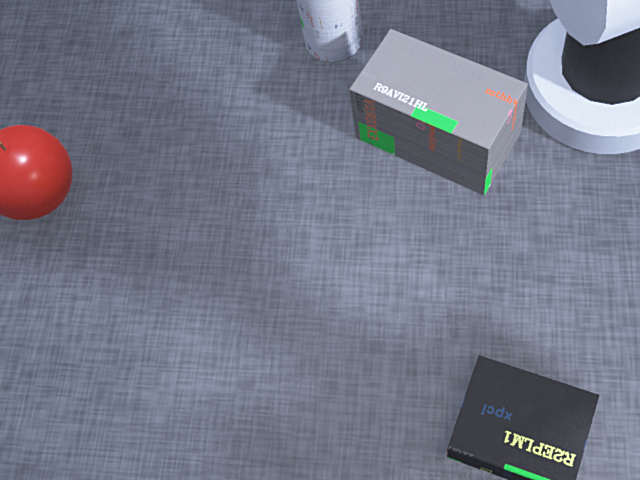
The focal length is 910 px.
Query: How far is the spot at pixel (386, 25) to the box at (521, 424) in meters? Answer in JSON.
Result: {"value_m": 0.392}
Query: Depth reading at the box at (521, 424) in meters? Answer in JSON.
Result: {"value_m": 0.632}
Query: How far is the spot at pixel (426, 207) from me, looking through this camera in meters? Answer in JSON.
Result: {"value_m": 0.748}
Query: What's the camera depth reading for the spot at pixel (113, 11) in meters? Answer in JSON.
Result: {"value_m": 0.881}
Query: Is the spot at pixel (386, 25) less than 0.4 m from the camera? Answer in JSON.
Result: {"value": false}
Query: Depth of the spot at pixel (544, 17) from the viewer in meters? Answer in JSON.
Result: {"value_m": 0.820}
